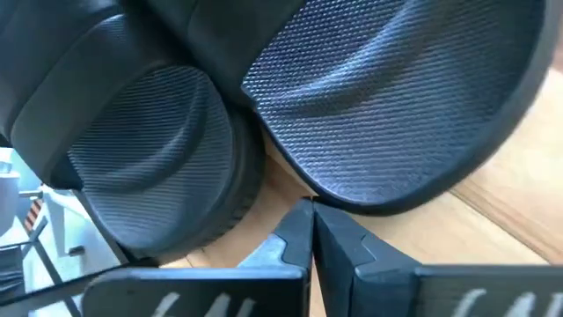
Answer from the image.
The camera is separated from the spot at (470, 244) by 102mm.
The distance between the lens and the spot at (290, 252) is 63mm.
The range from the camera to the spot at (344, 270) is 65mm.
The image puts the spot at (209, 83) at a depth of 119mm.
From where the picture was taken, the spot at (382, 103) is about 93mm away.
